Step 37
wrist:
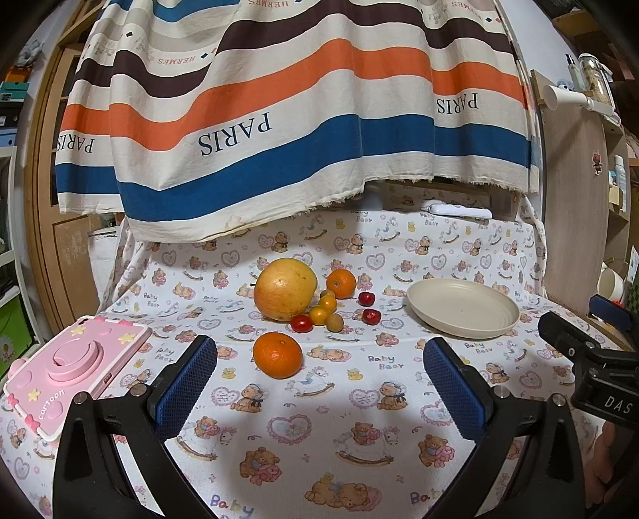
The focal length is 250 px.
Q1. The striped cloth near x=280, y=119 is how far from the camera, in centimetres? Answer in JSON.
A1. {"answer_cm": 32.3}

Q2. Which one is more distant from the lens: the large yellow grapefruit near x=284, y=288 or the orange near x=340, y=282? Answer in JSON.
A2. {"answer": "orange"}

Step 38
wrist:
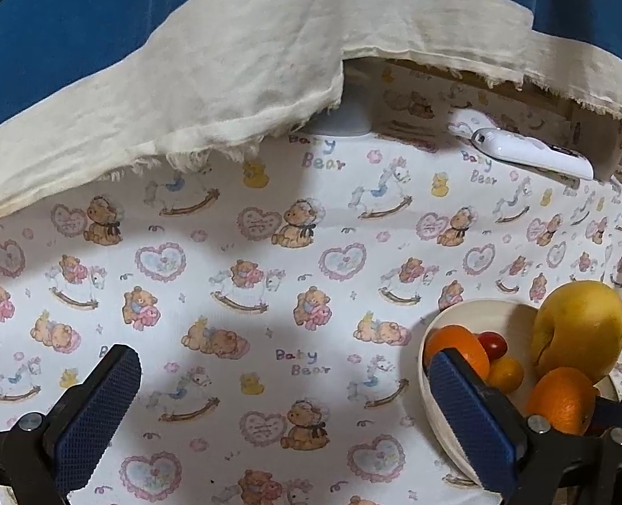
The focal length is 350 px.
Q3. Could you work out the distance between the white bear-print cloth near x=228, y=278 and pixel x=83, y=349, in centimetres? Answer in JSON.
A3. {"answer_cm": 12.7}

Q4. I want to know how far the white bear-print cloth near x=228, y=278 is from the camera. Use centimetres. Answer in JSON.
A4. {"answer_cm": 24.1}

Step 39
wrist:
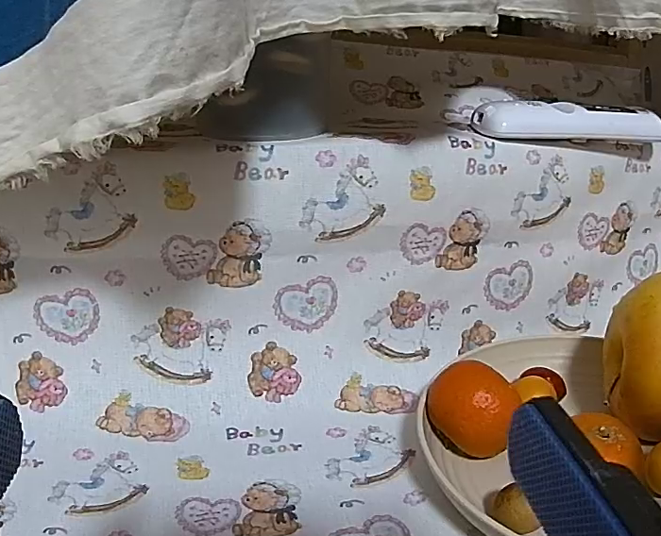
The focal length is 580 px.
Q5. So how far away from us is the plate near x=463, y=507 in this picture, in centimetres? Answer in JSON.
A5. {"answer_cm": 21.7}

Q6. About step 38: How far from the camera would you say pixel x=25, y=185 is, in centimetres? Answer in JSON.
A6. {"answer_cm": 11.9}

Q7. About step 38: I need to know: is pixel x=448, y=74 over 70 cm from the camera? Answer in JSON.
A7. {"answer": false}

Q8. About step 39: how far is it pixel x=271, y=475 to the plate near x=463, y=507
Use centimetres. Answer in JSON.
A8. {"answer_cm": 9.6}

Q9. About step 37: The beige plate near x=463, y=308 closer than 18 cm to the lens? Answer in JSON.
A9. {"answer": false}

